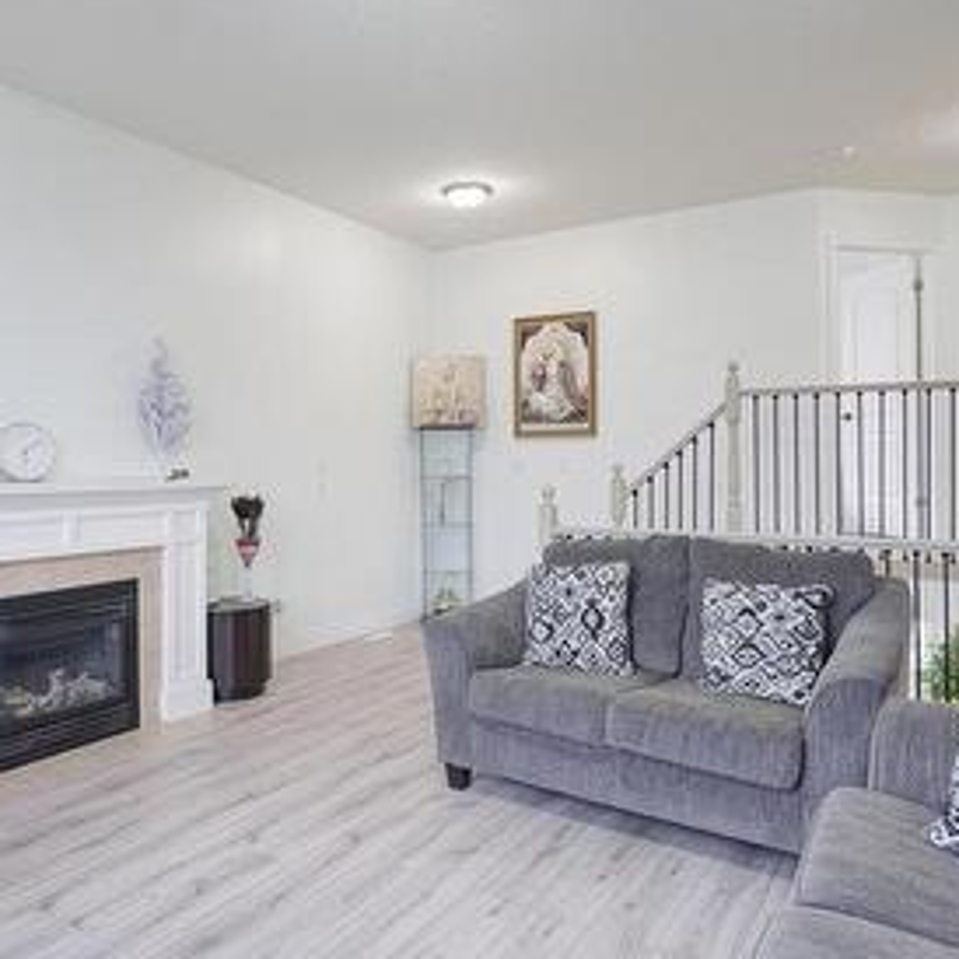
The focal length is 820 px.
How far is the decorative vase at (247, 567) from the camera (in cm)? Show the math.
Endpoints: (247, 532), (247, 602)
Actual size: about 38.7 cm
Size in the image = 602 - 532 = 70 px
Depth = focal length * actual size / size in the image = 820 * 38.7 / 70 = 453.3 cm
